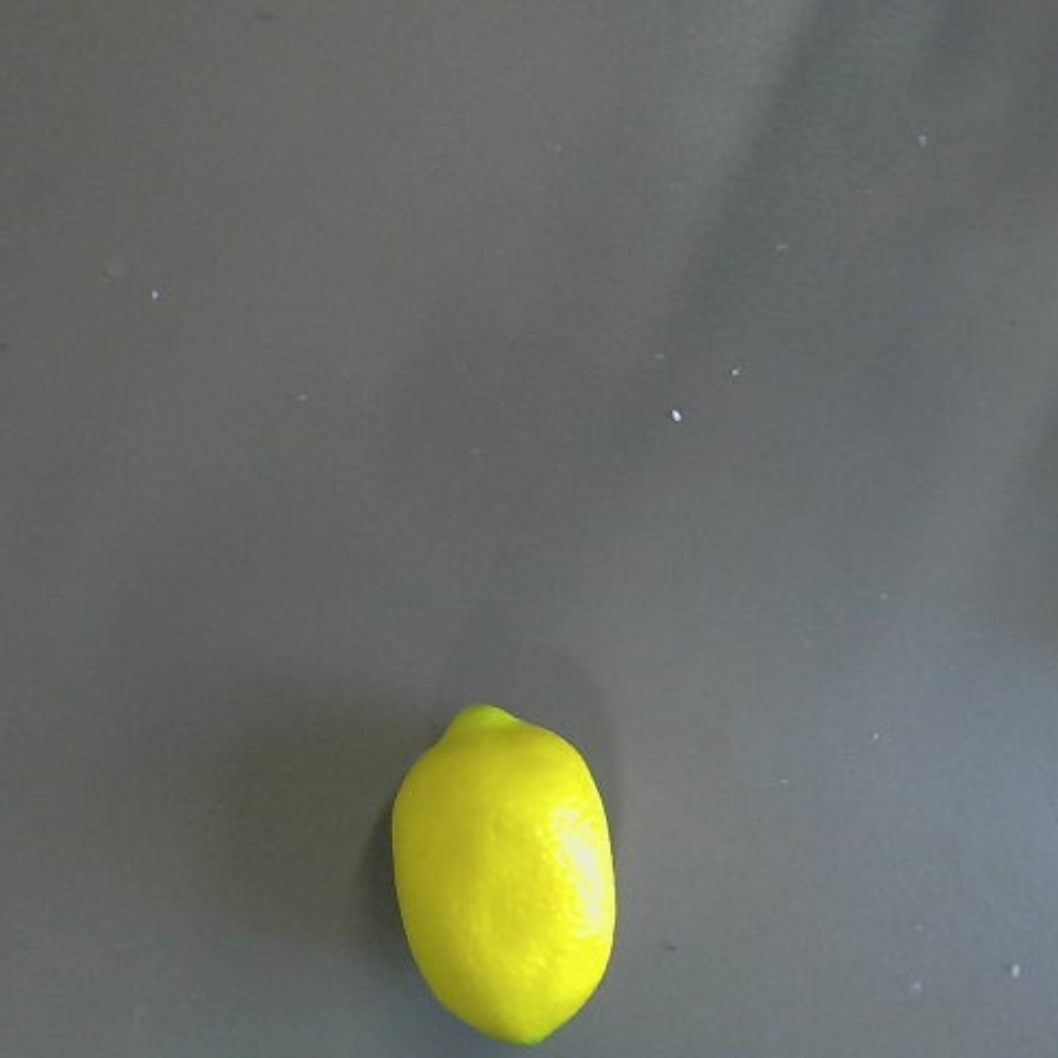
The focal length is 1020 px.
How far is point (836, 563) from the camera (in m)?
0.327
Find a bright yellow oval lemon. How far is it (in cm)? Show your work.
Pixel: (503, 865)
Endpoints: (395, 881), (611, 866)
Span in pixels = √((611 - 395)² + (881 - 866)²) = 217 px
Actual span ≈ 5.8 cm
Depth = focal length × actual span / span in pixels = 1020 × 5.8 / 217 = 27.3 cm
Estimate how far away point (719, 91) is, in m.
0.326
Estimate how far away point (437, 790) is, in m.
0.272
